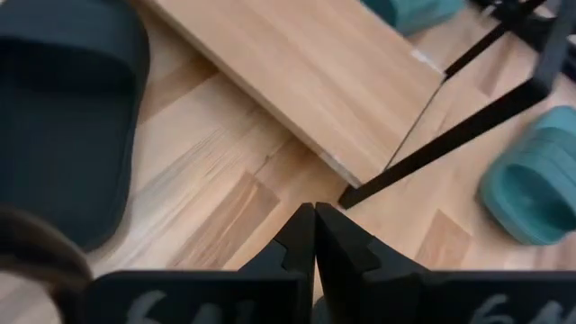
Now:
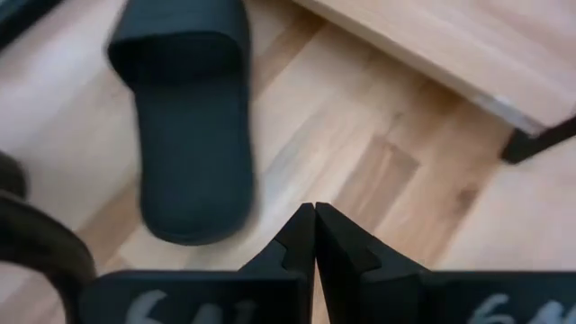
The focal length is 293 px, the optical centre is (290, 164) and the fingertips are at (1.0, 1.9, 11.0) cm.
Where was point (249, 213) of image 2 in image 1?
[116, 231]
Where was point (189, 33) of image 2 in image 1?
[82, 48]
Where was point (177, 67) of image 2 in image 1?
[61, 76]
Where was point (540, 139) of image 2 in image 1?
[359, 192]
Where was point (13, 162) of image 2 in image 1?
out of view
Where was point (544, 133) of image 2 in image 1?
[361, 188]
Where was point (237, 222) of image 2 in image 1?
[99, 239]
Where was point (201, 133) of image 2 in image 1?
[74, 145]
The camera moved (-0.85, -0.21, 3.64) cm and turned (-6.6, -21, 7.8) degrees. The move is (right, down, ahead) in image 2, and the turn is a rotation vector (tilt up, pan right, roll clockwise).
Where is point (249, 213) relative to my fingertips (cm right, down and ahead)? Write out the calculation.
In image 1: (116, 231)
Lens distortion: small, but the shift is too small to rely on once the turn is undone
Estimated depth ~ 20.3 cm
Right of the camera = (x - centre x) * depth / focal length = (249 - 290) * 20.3 / 293 = -2.8 cm
Down from the camera = (y - centre y) * depth / focal length = (213 - 164) * 20.3 / 293 = 3.4 cm
Offset = (right, down, depth) - fingertips = (-2.8, 3.4, 20.3) - (1.0, 1.9, 11.0) = (-3.8, 1.5, 9.3) cm
Between the fingers? no
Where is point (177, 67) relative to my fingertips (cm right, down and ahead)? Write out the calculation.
In image 1: (61, 76)
Lens distortion: small
With the camera's turn undone = (61, 76) rotated by (6.6, 21, -7.8) degrees = (186, 79)
Parallax in y = 79 - 67 = 12 px
Pixels from centre = 79 - 164 = -85 px
Depth = (focal length * move down - pixels from centre * move ahead) / parallax = (293 * (-0.21) - (-85) * 3.64) / 12 = (-61.53 - (-309.4)) / 12 = 247.87 / 12 = 20.7 cm
Right of the camera = (x - centre x) * depth / focal length = (177 - 290) * 20.7 / 293 = -8.0 cm
Down from the camera = (y - centre y) * depth / focal length = (67 - 164) * 20.7 / 293 = -6.9 cm
Offset = (right, down, depth) - fingertips = (-8.0, -6.9, 20.7) - (1.0, 1.9, 11.0) = (-9.0, -8.8, 9.7) cm
Between the fingers? no
